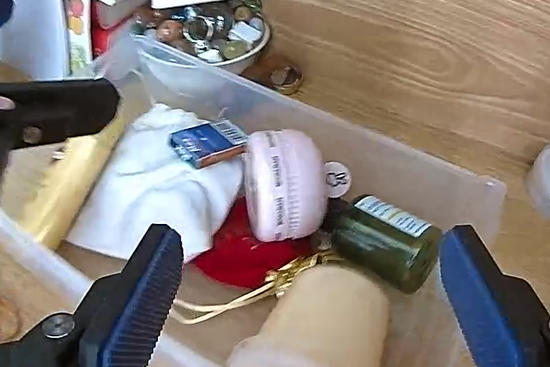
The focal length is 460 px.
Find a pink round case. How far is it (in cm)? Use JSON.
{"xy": [281, 194], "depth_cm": 22.8}
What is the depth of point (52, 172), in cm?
23.5
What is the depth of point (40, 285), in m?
0.226
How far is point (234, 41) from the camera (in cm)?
34.0
